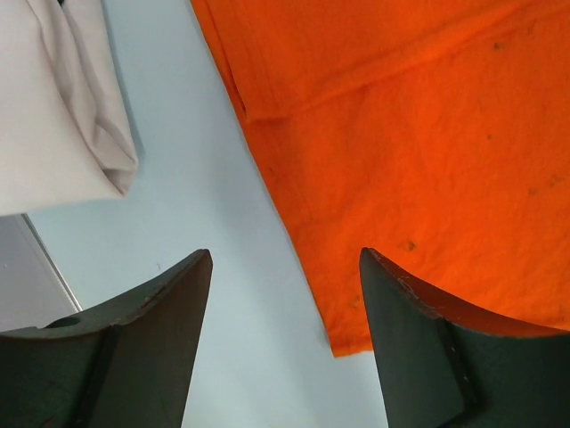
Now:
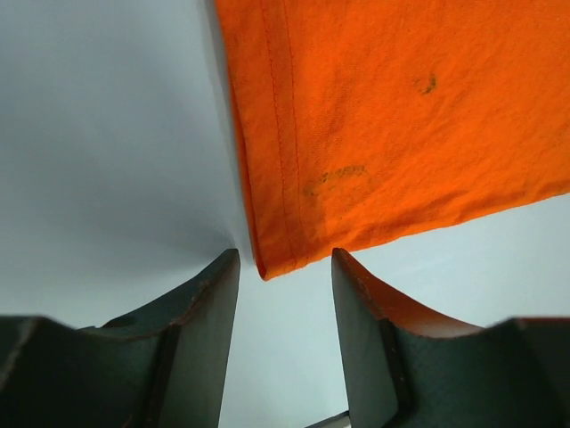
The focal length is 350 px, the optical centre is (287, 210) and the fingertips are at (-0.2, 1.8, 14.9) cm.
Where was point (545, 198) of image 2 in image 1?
out of view
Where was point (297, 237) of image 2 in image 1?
[349, 333]
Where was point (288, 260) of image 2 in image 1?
[345, 346]
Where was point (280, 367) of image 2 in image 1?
out of view
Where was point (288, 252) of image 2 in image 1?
[345, 341]
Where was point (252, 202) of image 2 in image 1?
[320, 309]
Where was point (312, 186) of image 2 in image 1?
[352, 302]
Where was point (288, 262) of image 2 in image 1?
[345, 348]
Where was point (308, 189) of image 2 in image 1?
[351, 304]
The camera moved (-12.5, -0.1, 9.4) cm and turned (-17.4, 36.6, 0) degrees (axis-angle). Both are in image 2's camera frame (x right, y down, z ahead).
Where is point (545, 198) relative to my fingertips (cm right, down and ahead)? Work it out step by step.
In image 1: out of view, so can't triangulate
Estimated depth ≈ 20.2 cm
Right of the camera ≈ 15.1 cm
Down from the camera ≈ -0.7 cm
Offset = (right, down, depth) - fingertips = (15.1, -0.7, 20.2) - (-0.2, 1.8, 14.9) = (15.3, -2.5, 5.3) cm
Would the fingertips close on that exact spot? no
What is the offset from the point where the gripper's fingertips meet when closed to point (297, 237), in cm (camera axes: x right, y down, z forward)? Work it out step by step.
In image 1: (349, 333)
Lens distortion: small
With the camera's turn undone = (349, 333) rotated by (17.4, -36.6, 0) degrees = (113, 225)
Disparity in x = 113 - 297 = -184 px
Pixels from centre = 113 - 287 = -174 px
Depth = (focal length * move right - pixels from centre * move ahead) / disparity = (350 * (-12.5) - (-174) * 9.4) / (-184) = (-4375 - (-1635.6)) / (-184) = -2739.4 / (-184) = 14.9 cm
Right of the camera = (x - centre x) * depth / focal length = (297 - 287) * 14.9 / 350 = 0.4 cm
Down from the camera = (y - centre y) * depth / focal length = (237 - 210) * 14.9 / 350 = 1.1 cm
Offset = (right, down, depth) - fingertips = (0.4, 1.1, 14.9) - (-0.2, 1.8, 14.9) = (0.6, -0.7, 0.0) cm
Would the fingertips close on that exact spot? yes
